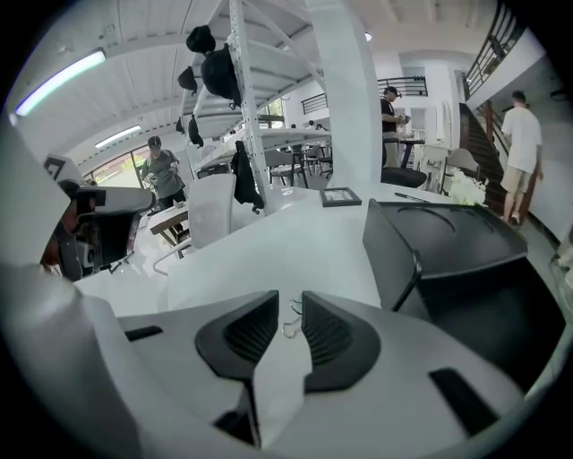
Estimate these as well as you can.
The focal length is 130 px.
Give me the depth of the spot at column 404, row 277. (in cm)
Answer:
8.8
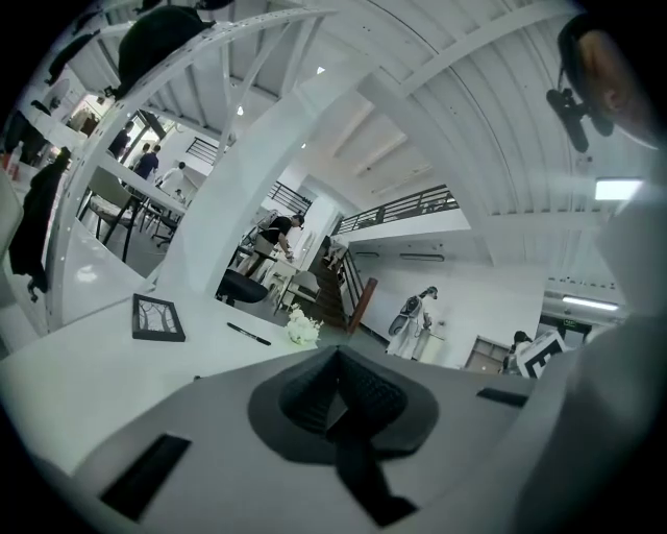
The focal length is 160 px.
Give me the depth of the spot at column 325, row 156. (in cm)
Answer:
505.4
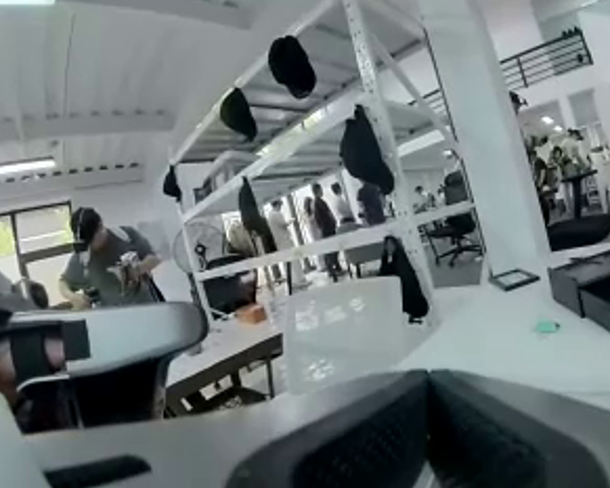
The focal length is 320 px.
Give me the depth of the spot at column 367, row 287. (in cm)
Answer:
91.1
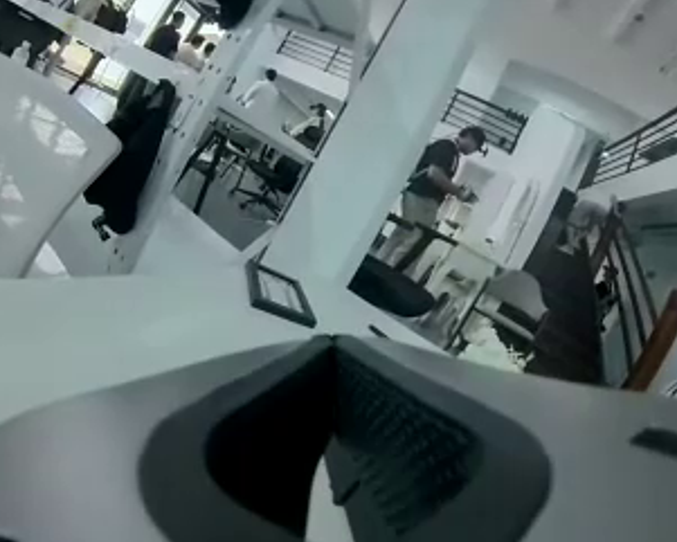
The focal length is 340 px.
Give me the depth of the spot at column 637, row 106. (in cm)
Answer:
387.0
